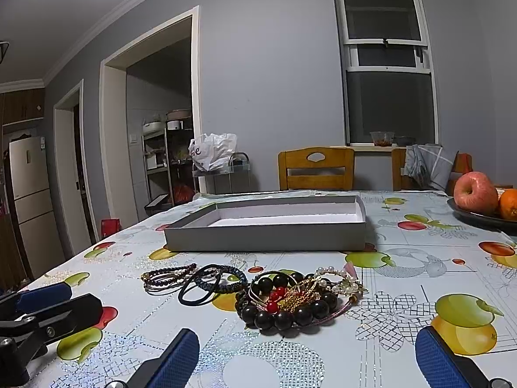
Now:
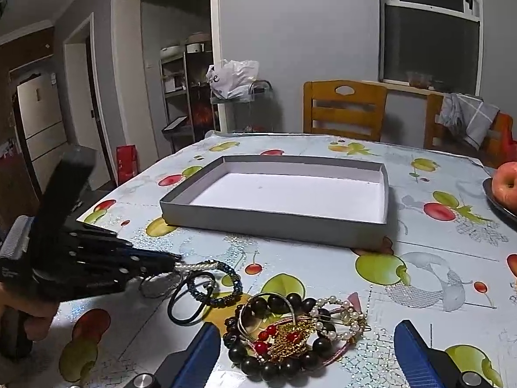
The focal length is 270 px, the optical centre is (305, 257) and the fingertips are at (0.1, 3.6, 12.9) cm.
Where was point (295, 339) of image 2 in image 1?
[304, 293]
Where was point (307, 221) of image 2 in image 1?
[298, 228]
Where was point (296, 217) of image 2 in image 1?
[288, 226]
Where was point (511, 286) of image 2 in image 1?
[487, 258]
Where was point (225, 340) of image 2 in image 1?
[237, 306]
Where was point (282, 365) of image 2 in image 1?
[295, 314]
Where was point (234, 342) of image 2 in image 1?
[246, 305]
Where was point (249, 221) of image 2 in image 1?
[247, 237]
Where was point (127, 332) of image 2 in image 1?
[136, 318]
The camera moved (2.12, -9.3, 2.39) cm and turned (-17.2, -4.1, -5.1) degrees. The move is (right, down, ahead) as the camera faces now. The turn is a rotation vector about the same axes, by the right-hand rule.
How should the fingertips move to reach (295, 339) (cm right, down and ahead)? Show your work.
Same point in image 1: (304, 293)
Lens distortion: small
Without the rotation = (304, 293) rotated by (17.2, 4.1, 5.1) degrees = (324, 212)
Shift in y = 212 - 339 = -127 px
Pixels from centre = 212 - 257 = -45 px
Depth = (focal length · move down - pixels from centre · move ahead) / shift = (270 · (-9.3) - (-45) · 2.39) / (-127) = (-2511 - (-107.55)) / (-127) = -2403.45 / (-127) = 18.9 cm
Right of the camera ≈ -0.7 cm
Down from the camera ≈ 6.0 cm
From the fingertips = (right, down, depth) - fingertips = (-0.7, 6.0, 18.9) - (0.1, 3.6, 12.9) = (-0.8, 2.4, 6.0) cm
Between the fingers? no
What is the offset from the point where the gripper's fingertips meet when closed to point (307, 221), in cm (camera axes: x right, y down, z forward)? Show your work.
Same point in image 1: (298, 228)
Lens distortion: small
Without the rotation = (298, 228) rotated by (17.2, 4.1, 5.1) degrees = (324, 141)
Shift in y = 141 - 221 = -80 px
Pixels from centre = 141 - 257 = -116 px
Depth = (focal length · move down - pixels from centre · move ahead) / shift = (270 · (-9.3) - (-116) · 2.39) / (-80) = (-2511 - (-277.24)) / (-80) = -2233.76 / (-80) = 27.9 cm
Right of the camera = (x - centre x) · depth / focal length = (307 - 305) · 27.9 / 270 = 0.2 cm
Down from the camera = (y - centre y) · depth / focal length = (221 - 257) · 27.9 / 270 = -3.7 cm
From the fingertips = (right, down, depth) - fingertips = (0.2, -3.7, 27.9) - (0.1, 3.6, 12.9) = (0.1, -7.3, 15.0) cm
Between the fingers? no
